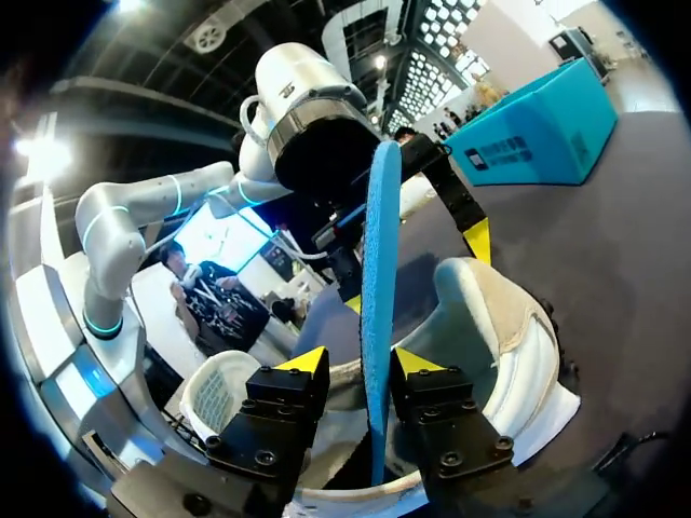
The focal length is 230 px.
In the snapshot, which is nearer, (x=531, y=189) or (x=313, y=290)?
(x=531, y=189)

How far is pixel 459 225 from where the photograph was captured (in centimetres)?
13.8

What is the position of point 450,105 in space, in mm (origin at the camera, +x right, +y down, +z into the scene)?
(2824, -5041, 5441)

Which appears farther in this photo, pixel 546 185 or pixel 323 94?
pixel 546 185

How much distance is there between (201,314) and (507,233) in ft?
5.764

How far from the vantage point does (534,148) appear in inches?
9.19

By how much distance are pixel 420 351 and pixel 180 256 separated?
1.950 metres

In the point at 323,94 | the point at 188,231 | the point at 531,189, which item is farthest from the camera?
the point at 188,231

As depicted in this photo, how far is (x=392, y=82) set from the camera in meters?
5.779

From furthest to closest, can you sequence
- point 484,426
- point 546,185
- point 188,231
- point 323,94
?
point 188,231 → point 546,185 → point 323,94 → point 484,426

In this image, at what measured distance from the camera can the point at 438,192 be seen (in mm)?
148

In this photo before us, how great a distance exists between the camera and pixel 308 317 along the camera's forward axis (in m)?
0.720

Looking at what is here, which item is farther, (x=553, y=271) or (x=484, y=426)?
(x=553, y=271)

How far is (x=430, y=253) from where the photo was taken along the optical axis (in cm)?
43.1

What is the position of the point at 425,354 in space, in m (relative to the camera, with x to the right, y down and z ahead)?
(0.039, 0.053, 0.124)

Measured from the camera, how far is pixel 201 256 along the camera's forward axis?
1.577 metres

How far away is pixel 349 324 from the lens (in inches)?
17.63

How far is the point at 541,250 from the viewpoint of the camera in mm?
197

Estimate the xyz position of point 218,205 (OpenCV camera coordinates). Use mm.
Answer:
(-397, -167, 529)

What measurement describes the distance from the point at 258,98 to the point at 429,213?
0.543m

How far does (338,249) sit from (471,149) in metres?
0.411

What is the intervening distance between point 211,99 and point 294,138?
5.756m

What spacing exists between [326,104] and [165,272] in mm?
3500
